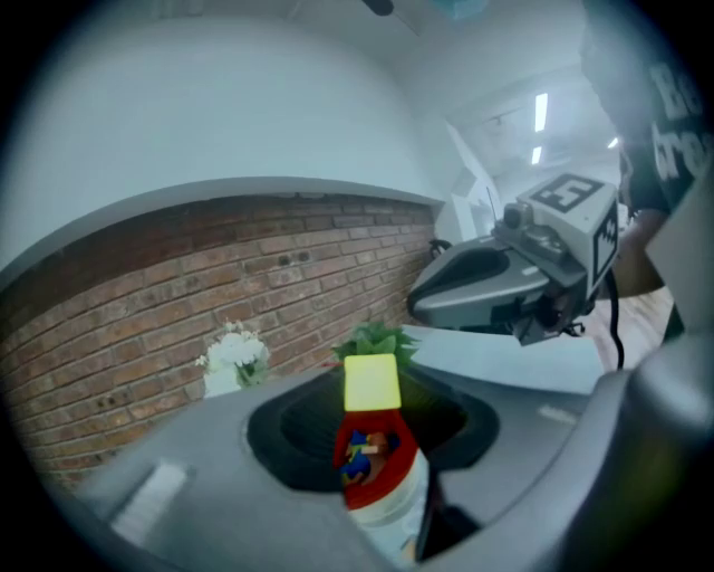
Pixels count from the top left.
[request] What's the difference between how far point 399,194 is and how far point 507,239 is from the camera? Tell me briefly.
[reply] Roughly 711 millimetres farther from the camera.
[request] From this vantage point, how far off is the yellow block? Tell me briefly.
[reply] The depth is 85 millimetres.
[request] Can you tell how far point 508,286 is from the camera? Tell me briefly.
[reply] Maybe 91 millimetres.
